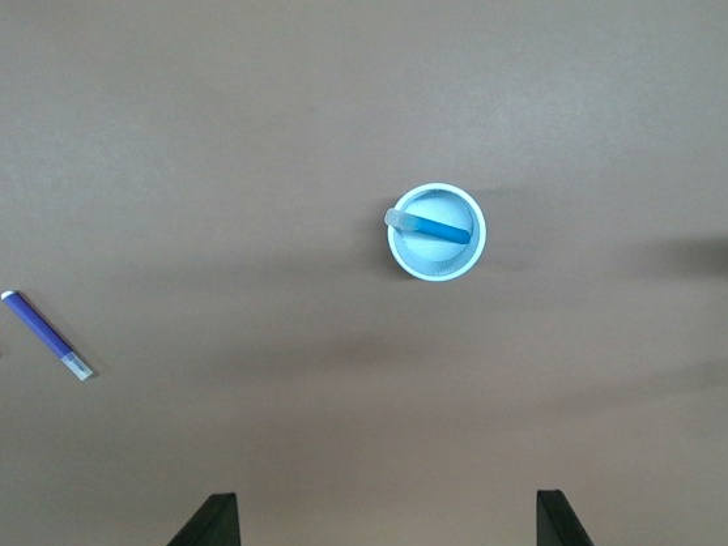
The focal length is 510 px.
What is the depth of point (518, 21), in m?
0.503
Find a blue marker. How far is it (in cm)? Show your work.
Location: (13, 299)
Edge pixels: (6, 292), (88, 376)
Apparent size = √((88 - 6)² + (376 - 292)²) = 117 px
Actual size ≈ 13.1 cm
Distance = focal length × actual size / apparent size = 510 × 13.1 / 117 = 57.1 cm
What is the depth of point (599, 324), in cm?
58.1
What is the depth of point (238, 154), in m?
0.545
